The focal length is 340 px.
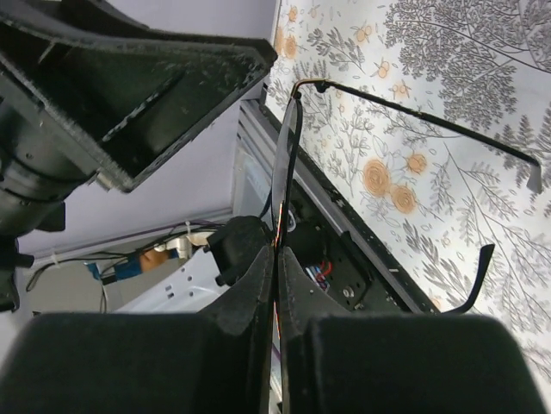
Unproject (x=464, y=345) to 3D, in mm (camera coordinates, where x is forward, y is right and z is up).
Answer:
(31, 17, -12)

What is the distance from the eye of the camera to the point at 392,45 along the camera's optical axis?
0.300 meters

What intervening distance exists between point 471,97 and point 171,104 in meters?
0.217

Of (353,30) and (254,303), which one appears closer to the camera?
(254,303)

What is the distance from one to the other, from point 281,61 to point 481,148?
1.021ft

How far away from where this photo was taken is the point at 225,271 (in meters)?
0.386

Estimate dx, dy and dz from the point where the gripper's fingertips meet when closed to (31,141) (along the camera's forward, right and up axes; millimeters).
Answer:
(20, -124, 55)

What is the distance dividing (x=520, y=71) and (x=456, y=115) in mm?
50

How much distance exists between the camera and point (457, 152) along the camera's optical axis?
267mm

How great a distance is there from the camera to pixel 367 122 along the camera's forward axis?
0.349 metres

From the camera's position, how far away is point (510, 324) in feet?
0.844

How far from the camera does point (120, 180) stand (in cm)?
15.2

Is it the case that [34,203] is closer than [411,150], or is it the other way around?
[34,203]

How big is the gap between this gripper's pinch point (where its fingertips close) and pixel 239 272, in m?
0.240

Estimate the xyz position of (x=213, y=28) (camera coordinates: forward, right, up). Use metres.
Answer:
(0.512, -0.101, 0.278)

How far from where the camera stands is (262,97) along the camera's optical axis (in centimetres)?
58.4

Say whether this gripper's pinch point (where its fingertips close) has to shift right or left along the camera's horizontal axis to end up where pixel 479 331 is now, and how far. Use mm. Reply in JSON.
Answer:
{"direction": "right", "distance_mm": 21}

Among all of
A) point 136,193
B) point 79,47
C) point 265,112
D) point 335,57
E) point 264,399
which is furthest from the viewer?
point 136,193

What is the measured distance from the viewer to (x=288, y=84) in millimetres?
469

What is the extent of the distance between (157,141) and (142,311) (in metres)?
0.305

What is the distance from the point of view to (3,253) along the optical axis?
0.714 feet

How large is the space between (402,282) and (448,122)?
0.553ft

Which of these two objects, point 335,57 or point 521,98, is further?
point 335,57

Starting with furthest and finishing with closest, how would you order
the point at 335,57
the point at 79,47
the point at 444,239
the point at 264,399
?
the point at 335,57, the point at 444,239, the point at 79,47, the point at 264,399

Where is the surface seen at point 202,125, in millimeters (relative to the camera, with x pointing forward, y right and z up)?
(153, -35, 39)

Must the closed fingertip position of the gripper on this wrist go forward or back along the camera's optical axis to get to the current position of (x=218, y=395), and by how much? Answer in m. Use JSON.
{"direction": "back", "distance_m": 0.112}

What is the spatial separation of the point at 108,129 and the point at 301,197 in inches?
13.82
